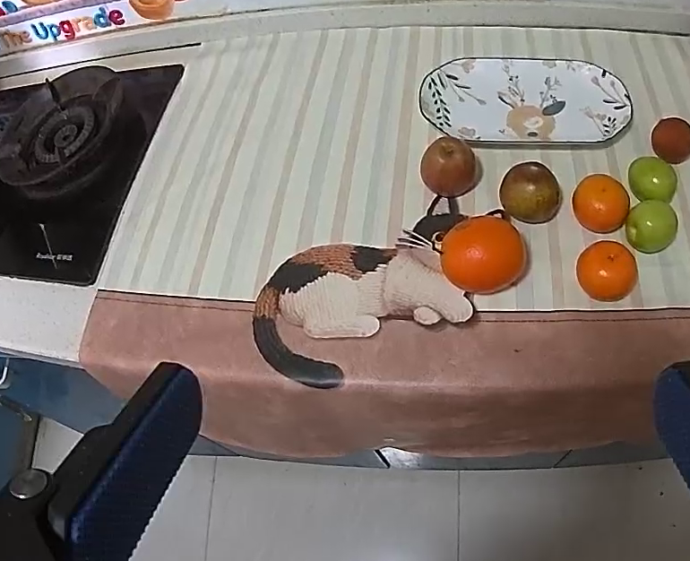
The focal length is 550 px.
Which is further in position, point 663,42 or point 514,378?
point 663,42

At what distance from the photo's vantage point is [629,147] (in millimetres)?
604

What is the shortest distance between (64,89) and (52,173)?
0.196 metres

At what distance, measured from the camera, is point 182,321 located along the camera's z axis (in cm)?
59.8

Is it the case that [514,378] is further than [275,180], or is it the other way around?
[275,180]

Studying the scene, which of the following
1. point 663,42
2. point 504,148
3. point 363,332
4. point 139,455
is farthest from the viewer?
point 663,42

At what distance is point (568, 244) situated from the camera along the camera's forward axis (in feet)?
1.834

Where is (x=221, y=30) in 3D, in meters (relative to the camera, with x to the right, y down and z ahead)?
(-0.215, -0.402, 0.828)

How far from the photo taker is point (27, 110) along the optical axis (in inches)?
30.82

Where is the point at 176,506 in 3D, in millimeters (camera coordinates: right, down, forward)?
(-432, 569, 1252)

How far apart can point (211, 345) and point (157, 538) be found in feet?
3.045

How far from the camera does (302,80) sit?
0.755m

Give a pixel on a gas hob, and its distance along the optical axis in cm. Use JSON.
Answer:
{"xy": [29, 169], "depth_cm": 73.3}

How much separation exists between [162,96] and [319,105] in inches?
10.47

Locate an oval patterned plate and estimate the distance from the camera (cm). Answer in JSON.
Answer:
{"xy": [526, 99], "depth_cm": 66.0}

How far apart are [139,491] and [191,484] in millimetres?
1317

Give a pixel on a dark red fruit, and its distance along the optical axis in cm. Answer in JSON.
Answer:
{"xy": [674, 140], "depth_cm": 55.0}

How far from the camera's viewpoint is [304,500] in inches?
47.93

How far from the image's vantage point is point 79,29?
855 mm

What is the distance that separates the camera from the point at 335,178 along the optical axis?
0.657 m
